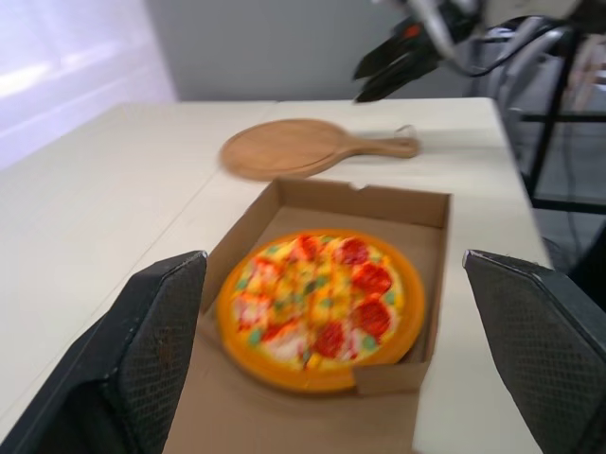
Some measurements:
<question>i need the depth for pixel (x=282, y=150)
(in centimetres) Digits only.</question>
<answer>53.5</answer>
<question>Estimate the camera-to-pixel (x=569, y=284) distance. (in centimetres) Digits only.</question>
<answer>7.1</answer>
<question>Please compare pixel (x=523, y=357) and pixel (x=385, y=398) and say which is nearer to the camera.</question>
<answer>pixel (x=523, y=357)</answer>
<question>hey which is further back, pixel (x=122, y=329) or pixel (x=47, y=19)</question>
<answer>pixel (x=47, y=19)</answer>
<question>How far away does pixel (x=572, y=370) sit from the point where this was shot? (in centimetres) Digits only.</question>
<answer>6.2</answer>
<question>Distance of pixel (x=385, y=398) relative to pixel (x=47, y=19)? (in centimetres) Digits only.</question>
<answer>91.1</answer>
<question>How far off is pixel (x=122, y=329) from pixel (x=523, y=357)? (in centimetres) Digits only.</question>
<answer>7.7</answer>
